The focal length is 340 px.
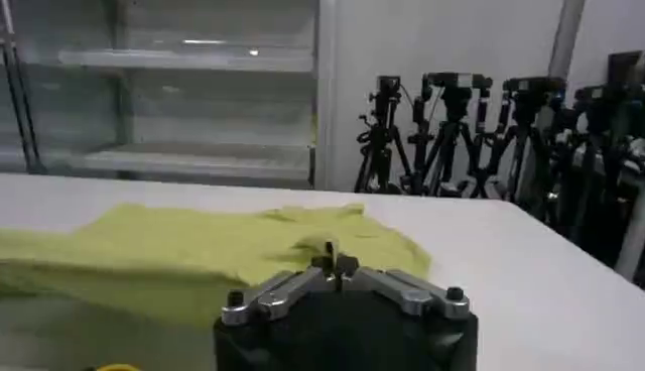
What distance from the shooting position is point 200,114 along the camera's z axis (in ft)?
5.045

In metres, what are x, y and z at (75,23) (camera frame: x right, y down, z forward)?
(-0.963, -0.643, 1.264)

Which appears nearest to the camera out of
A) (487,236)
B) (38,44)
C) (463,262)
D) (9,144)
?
(463,262)

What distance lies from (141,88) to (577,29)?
203.9cm

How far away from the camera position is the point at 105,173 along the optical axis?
4.806 feet

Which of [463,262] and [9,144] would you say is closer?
[463,262]

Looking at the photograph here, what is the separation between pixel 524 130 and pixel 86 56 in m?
1.609

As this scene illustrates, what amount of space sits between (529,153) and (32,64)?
181.2cm

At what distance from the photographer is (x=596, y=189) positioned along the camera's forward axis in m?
1.215

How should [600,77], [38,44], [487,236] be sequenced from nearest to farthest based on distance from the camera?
[487,236] < [38,44] < [600,77]

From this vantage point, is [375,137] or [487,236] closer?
[487,236]

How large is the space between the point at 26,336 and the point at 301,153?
1.162m

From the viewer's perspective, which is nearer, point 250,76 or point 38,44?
point 38,44

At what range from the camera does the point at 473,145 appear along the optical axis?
1.332m

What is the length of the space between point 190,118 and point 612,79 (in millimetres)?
1985

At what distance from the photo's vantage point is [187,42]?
149.2 cm

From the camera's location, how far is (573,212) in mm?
1244

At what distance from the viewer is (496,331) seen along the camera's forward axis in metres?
0.336

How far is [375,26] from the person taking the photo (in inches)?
61.94

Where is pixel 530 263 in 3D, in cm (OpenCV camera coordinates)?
(28.9, 10.1, 46.9)

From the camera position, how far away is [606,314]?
1.199 feet

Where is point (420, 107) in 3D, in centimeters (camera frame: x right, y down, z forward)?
(34.7, -31.0, 122.5)

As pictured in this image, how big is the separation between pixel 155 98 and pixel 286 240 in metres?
1.371
